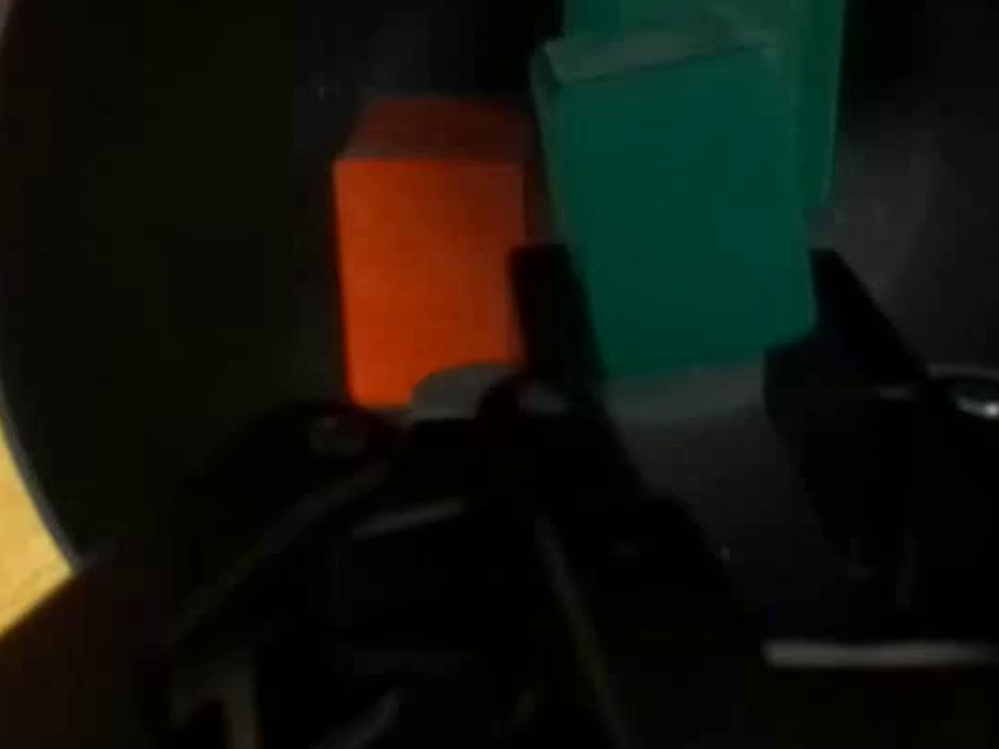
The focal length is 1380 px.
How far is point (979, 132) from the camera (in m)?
0.21
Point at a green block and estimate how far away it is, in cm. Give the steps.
Position in the image: (665, 125)
Edges: (555, 214), (794, 175)
Size in pixels = sqrt((794 - 555)^2 + (214 - 175)^2) = 242 px
Physical size: about 2.6 cm
Depth = focal length * physical size / size in pixels = 1380 * 2.6 / 242 = 14.8 cm
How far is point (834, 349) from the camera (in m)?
0.15
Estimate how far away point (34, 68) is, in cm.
16.4
